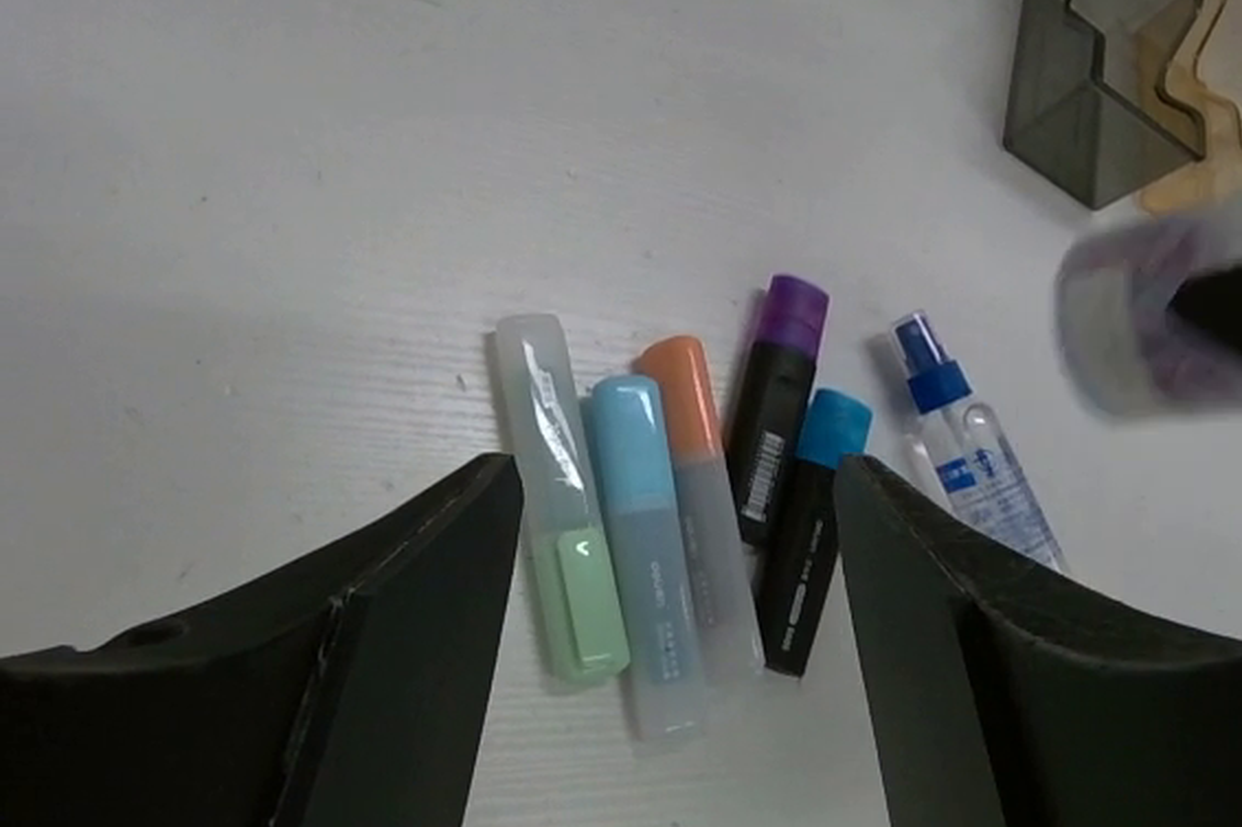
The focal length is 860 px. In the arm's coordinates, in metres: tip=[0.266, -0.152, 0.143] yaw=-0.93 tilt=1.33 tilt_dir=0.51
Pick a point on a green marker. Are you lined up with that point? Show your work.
Green marker: pixel (567, 549)
Spot straight below the gripper: (481, 589)
Error right in the image ≈ 0.023 m
Error up in the image ≈ 0.012 m
Image right, in the arm's axes = (cos(yaw), sin(yaw)) = (cos(-0.93), sin(-0.93)) = (0.598, -0.802)
Image up, in the arm's axes = (-sin(yaw), cos(yaw)) = (0.802, 0.598)
Move = error right × image right + error up × image up = 0.023 × (0.598, -0.802) + 0.012 × (0.802, 0.598) = (0.023, -0.011) m
Goal = tip + move = (0.266, -0.152) + (0.023, -0.011) = (0.289, -0.163) m
Distance to move = √(0.023² + (-0.011)²) = 0.025 m
Lined up (within 0.02 m)? 0.025 ≥ 0.02, so no
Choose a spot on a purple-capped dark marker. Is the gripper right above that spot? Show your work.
Purple-capped dark marker: pixel (777, 376)
Spot straight below the gripper: (481, 589)
Error right in the image ≈ 0.098 m
Error up in the image ≈ 0.083 m
Image right, in the arm's axes = (cos(yaw), sin(yaw)) = (cos(-0.93), sin(-0.93)) = (0.598, -0.802)
Image up, in the arm's axes = (-sin(yaw), cos(yaw)) = (0.802, 0.598)
Move = error right × image right + error up × image up = 0.098 × (0.598, -0.802) + 0.083 × (0.802, 0.598) = (0.125, -0.029) m
Goal = tip + move = (0.266, -0.152) + (0.125, -0.029) = (0.391, -0.181) m
Distance to move = √(0.125² + (-0.029)²) = 0.128 m
Lined up (within 0.02 m)? 0.128 ≥ 0.02, so no
